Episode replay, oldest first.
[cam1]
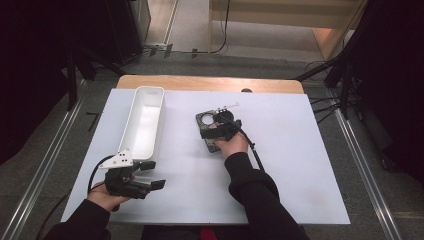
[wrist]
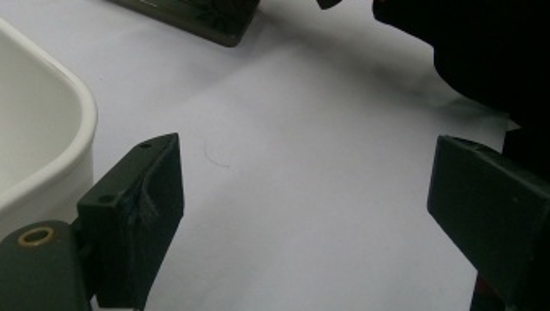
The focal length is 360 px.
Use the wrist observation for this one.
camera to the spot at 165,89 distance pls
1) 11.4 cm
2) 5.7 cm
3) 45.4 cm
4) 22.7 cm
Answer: 4
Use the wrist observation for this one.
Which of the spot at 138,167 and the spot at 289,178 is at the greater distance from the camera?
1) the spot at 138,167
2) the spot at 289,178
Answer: 2
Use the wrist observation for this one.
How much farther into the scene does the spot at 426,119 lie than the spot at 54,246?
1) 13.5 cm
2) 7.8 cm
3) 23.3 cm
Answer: 3
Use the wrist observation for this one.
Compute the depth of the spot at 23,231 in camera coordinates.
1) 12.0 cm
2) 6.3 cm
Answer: 2
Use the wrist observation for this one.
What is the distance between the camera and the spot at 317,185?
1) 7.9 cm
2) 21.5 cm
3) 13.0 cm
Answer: 2
